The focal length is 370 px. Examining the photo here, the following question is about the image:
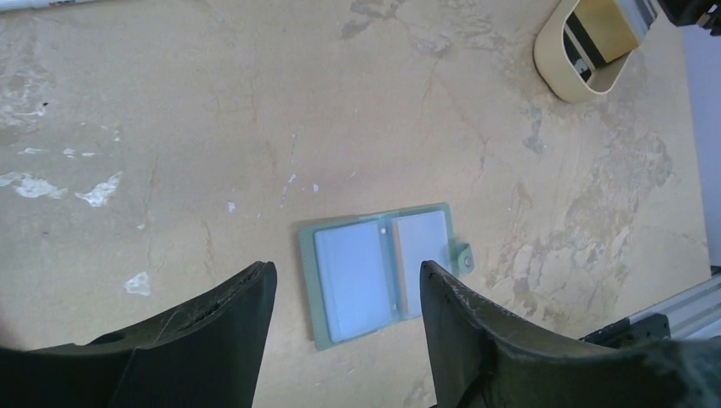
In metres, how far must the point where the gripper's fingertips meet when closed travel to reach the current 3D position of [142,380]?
0.094

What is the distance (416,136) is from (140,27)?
0.796 feet

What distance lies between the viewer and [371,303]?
32.1 cm

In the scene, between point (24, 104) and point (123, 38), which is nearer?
point (24, 104)

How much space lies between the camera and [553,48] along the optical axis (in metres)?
0.406

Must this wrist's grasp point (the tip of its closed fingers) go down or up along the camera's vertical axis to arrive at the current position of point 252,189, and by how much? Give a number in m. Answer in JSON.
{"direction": "up", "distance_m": 0.040}

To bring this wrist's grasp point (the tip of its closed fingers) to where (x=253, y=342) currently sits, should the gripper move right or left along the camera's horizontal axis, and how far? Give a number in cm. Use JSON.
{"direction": "left", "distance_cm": 2.9}

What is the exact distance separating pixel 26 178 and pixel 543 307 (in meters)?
0.489

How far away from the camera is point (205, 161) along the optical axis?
0.281 meters

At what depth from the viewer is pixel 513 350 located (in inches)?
2.41

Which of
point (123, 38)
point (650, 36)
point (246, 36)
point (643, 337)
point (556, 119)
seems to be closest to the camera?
point (123, 38)

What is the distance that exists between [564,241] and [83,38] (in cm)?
50.3

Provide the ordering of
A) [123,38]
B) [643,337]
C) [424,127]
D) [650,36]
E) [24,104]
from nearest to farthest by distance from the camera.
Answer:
1. [24,104]
2. [123,38]
3. [424,127]
4. [643,337]
5. [650,36]

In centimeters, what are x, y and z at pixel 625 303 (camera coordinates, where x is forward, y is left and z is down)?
(48.8, -35.0, 12.9)

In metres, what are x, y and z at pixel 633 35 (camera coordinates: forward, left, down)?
(0.418, -0.309, -0.199)

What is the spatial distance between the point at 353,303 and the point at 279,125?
16.3cm

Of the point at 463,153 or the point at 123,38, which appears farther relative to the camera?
the point at 463,153

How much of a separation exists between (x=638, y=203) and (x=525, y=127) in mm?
232

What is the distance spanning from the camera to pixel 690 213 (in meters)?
0.560

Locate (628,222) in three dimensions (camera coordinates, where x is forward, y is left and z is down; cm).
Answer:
(49.5, -36.0, 2.0)

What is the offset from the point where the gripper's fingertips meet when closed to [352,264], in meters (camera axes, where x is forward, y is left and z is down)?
(0.163, 0.004, 0.024)

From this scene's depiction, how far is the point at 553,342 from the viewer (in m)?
0.068

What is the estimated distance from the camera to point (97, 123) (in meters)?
0.253

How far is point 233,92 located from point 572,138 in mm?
398

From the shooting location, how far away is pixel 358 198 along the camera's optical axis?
333mm

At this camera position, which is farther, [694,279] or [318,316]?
[694,279]

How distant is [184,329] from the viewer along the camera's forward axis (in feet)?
0.253
